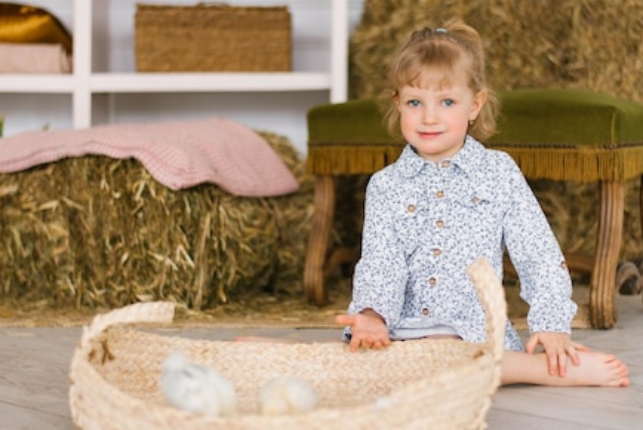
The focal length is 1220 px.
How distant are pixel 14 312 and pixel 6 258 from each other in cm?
21

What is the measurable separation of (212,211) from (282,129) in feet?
3.22

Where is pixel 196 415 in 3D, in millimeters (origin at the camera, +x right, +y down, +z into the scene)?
(-135, 216, 1327)

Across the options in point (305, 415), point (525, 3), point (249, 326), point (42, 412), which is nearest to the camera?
point (305, 415)

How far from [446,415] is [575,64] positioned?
191 cm

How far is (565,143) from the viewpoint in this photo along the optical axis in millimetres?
2411

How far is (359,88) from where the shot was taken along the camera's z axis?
339cm

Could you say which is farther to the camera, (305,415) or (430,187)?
(430,187)

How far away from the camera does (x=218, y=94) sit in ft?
12.0

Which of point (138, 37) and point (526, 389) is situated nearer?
point (526, 389)

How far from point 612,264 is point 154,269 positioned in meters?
0.98

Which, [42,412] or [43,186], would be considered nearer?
[42,412]

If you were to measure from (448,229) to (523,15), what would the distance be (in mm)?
1391

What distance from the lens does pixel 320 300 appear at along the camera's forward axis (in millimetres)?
2793

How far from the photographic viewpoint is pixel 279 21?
322 centimetres

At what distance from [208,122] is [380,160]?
0.63 m

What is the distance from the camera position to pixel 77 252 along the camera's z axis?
9.07ft

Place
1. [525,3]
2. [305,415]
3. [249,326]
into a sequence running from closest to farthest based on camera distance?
[305,415]
[249,326]
[525,3]

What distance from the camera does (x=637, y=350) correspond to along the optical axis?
2.17 m

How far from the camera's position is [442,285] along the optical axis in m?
1.93

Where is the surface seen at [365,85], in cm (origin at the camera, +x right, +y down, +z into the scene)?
(12, -36, 337)

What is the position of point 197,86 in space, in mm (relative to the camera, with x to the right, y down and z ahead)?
(-323, -335, 3197)

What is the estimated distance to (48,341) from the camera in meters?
2.29
